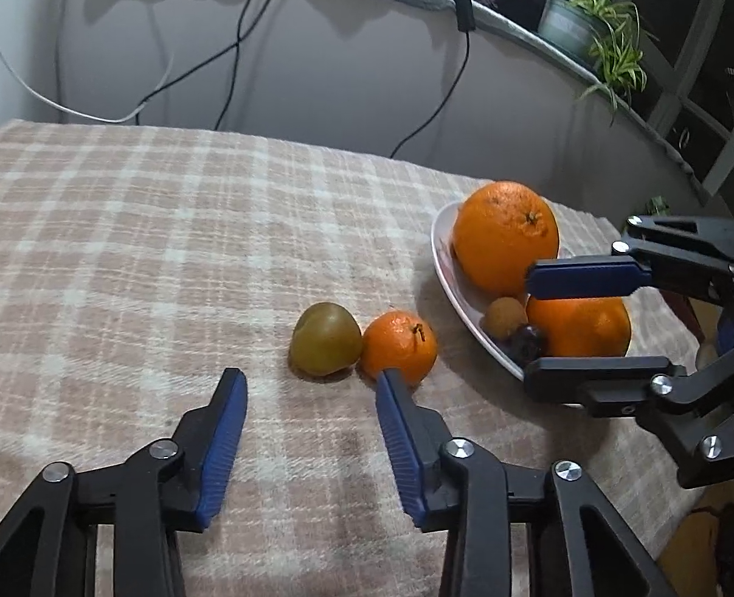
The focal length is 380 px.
the point at (x=252, y=182) distance to camera:
9.9 inches.
the point at (x=376, y=55) depth value:
16.0 inches.
nearer the camera, the point at (x=160, y=56) or the point at (x=171, y=463):
The point at (x=171, y=463).
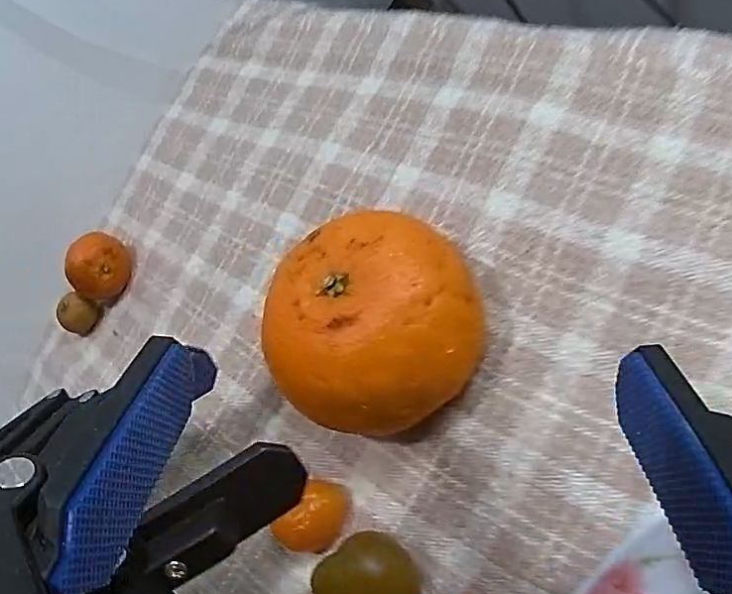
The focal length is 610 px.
the point at (x=390, y=421) distance to camera:
7.3 inches.
the point at (x=517, y=283) depth value:
8.1 inches.
nearer the camera, the point at (x=347, y=91) or the point at (x=701, y=168):
The point at (x=701, y=168).
